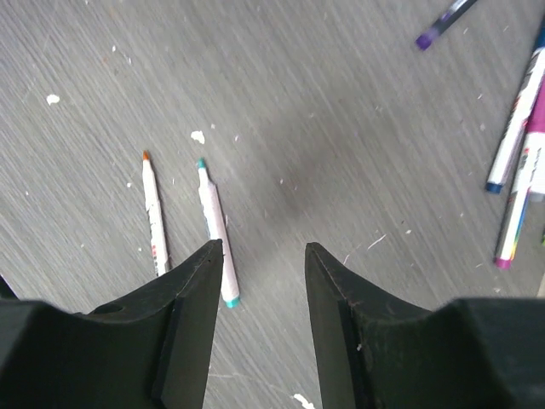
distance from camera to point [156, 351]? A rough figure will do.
Approximately 62 millimetres.
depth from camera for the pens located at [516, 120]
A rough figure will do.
Approximately 230 millimetres.
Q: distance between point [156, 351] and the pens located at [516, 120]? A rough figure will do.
Approximately 270 millimetres.
